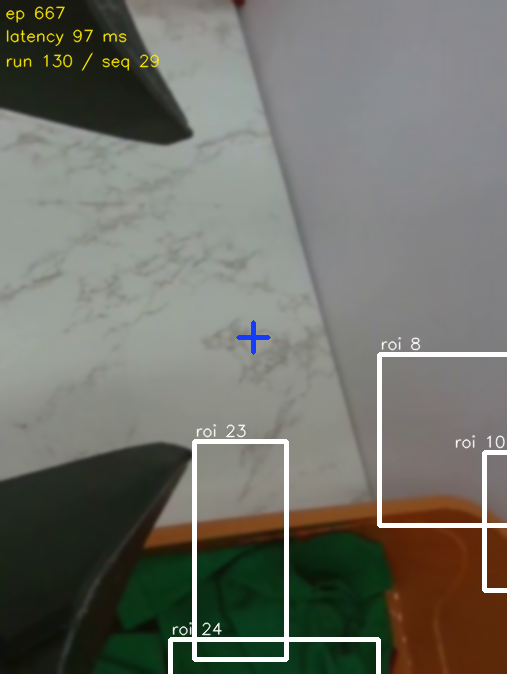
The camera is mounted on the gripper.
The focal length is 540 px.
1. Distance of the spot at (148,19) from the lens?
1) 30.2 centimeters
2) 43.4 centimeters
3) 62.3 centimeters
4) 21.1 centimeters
3) 62.3 centimeters
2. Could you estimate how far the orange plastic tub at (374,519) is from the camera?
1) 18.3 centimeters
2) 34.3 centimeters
2) 34.3 centimeters
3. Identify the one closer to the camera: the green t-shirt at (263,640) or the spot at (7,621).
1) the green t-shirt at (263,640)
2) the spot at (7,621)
2) the spot at (7,621)
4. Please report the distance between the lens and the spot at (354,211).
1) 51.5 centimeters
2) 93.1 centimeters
1) 51.5 centimeters
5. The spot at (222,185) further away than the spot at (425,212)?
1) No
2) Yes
2) Yes
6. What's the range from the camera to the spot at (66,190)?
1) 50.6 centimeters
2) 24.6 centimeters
1) 50.6 centimeters
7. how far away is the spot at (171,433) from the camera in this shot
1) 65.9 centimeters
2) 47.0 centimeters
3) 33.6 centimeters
2) 47.0 centimeters
